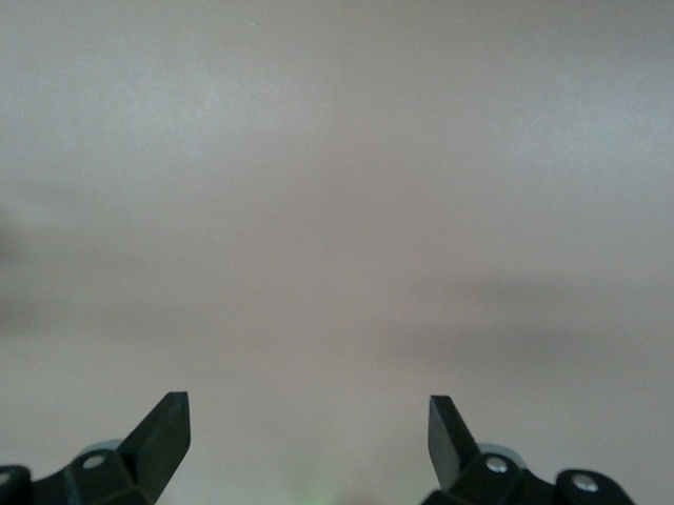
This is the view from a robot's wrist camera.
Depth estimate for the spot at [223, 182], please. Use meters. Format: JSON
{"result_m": 0.554}

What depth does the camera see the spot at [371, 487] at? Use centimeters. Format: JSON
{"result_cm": 64.4}

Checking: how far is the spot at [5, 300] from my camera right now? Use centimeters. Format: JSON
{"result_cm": 59.6}

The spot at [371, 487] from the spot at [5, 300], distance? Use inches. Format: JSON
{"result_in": 24.6}

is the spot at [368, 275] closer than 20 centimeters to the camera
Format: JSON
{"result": false}

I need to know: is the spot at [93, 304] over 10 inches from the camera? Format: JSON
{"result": true}

